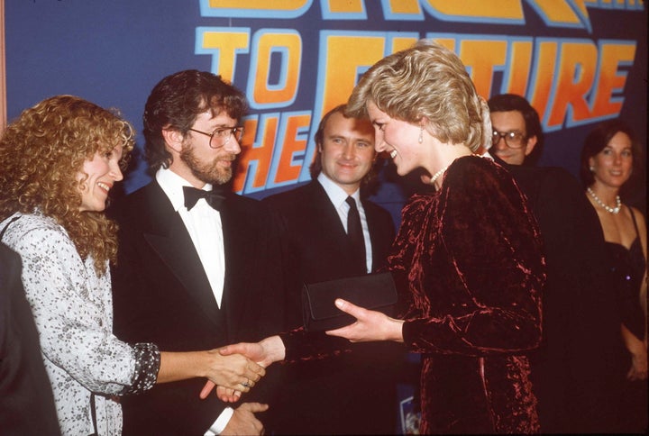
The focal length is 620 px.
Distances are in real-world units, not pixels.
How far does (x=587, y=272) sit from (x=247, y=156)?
195cm

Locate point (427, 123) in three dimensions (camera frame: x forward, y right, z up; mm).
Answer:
(2176, 362, 331)

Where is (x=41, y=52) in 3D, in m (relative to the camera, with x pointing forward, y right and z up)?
(2.91, -1.33, 0.78)

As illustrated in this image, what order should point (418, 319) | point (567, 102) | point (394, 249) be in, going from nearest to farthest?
point (418, 319) < point (394, 249) < point (567, 102)

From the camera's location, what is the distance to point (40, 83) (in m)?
2.92

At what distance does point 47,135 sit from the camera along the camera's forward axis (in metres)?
2.29

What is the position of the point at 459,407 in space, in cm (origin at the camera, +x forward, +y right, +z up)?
(202, 44, -62)

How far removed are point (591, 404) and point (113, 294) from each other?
86.8 inches

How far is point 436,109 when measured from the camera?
214 cm

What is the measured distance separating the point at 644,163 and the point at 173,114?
352 centimetres

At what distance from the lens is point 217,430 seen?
262 cm

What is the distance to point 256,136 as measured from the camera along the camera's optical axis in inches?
142

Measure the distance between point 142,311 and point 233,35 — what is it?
1.70 m

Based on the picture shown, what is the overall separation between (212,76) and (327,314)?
4.36 feet

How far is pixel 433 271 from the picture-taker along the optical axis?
2.02 metres

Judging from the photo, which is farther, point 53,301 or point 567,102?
point 567,102

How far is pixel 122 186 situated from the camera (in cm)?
324

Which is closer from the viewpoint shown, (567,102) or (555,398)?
(555,398)

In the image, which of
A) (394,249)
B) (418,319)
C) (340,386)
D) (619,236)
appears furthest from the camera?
(619,236)

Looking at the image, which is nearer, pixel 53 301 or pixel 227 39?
pixel 53 301

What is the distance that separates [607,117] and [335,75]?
2.68 m

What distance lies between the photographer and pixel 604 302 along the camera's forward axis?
267cm

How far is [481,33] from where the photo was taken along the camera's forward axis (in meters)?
4.39
